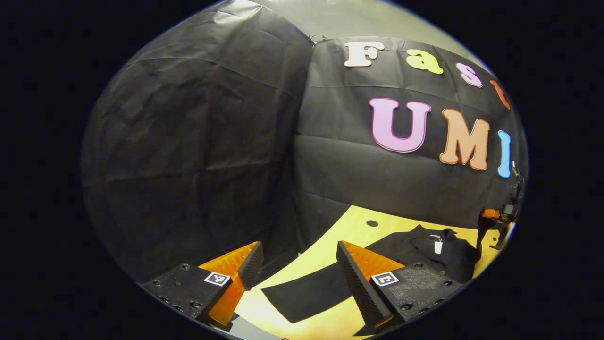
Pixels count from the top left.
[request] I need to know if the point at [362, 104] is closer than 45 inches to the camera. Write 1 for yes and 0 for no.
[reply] 1
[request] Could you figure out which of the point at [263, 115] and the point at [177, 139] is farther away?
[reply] The point at [263, 115].
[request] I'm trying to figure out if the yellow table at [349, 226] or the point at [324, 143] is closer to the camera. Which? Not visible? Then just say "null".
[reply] The yellow table at [349, 226].
